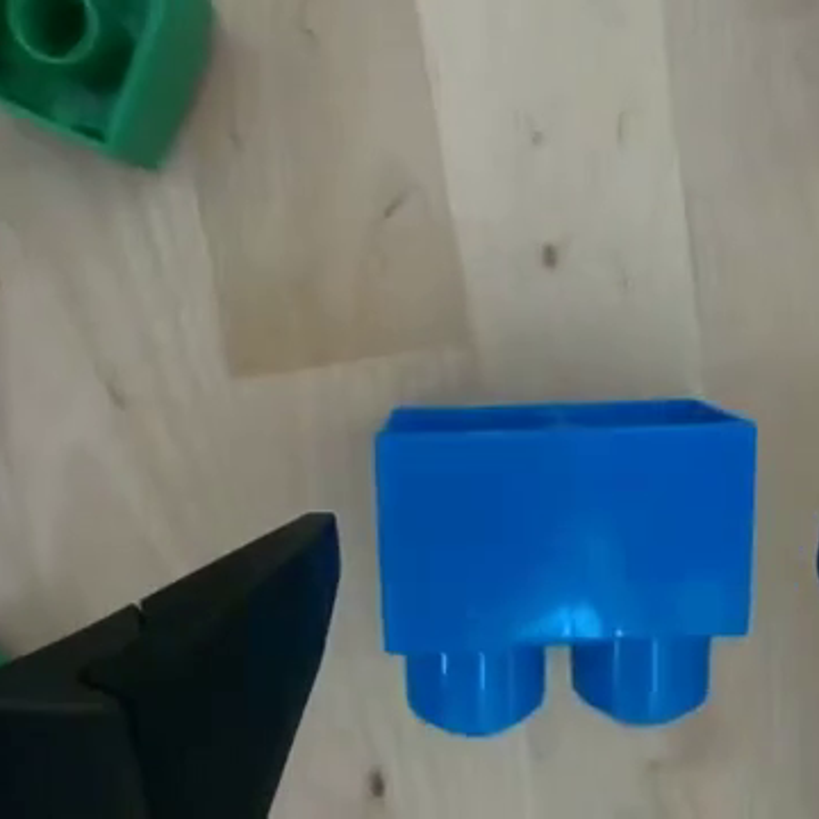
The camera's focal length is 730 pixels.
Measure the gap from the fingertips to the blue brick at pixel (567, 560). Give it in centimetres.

0.5 centimetres.

